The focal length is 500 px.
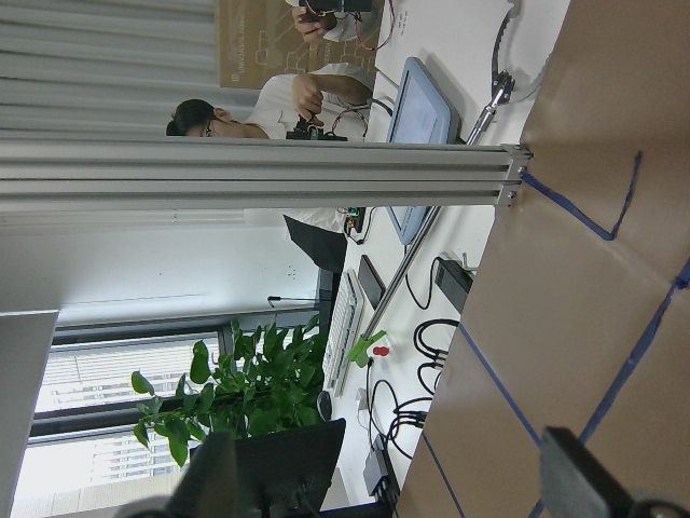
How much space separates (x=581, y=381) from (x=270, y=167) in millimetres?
366

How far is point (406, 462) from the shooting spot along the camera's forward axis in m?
1.043

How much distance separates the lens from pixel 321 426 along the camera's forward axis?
102.7cm

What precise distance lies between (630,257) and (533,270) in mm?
127

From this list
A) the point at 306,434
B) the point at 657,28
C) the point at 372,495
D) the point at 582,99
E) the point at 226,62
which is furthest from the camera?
the point at 226,62

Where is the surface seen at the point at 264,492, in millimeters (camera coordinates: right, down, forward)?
(-182, 516, 1108)

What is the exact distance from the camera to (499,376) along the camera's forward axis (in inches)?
24.55

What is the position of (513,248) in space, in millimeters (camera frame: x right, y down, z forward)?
(193, -12, 583)

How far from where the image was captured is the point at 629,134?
0.426 metres

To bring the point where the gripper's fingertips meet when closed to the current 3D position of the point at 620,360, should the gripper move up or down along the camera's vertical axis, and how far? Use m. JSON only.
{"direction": "down", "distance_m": 0.034}

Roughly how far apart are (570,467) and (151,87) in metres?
3.395

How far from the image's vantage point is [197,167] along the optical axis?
446 mm

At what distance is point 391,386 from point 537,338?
0.645 meters

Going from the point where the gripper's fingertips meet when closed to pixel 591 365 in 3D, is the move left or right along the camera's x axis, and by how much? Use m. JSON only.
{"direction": "right", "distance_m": 0.222}

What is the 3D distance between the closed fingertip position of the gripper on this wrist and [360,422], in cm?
127.7

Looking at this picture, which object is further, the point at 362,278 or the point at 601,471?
the point at 362,278

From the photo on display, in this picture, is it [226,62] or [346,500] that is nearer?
[346,500]

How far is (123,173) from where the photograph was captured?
0.428 m

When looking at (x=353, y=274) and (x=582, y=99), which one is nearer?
(x=582, y=99)

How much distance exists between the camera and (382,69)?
1.122 m

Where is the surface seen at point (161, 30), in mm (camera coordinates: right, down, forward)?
(-1088, -1335, 2928)

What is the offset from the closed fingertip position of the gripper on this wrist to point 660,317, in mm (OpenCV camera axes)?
(243, -10, 247)

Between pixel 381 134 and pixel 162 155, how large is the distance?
770 millimetres

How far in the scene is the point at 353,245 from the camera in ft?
4.512

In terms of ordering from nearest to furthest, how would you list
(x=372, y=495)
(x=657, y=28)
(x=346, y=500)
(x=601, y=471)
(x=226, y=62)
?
1. (x=601, y=471)
2. (x=657, y=28)
3. (x=372, y=495)
4. (x=346, y=500)
5. (x=226, y=62)

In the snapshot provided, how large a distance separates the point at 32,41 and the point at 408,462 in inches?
120.82

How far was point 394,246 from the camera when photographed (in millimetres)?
1095
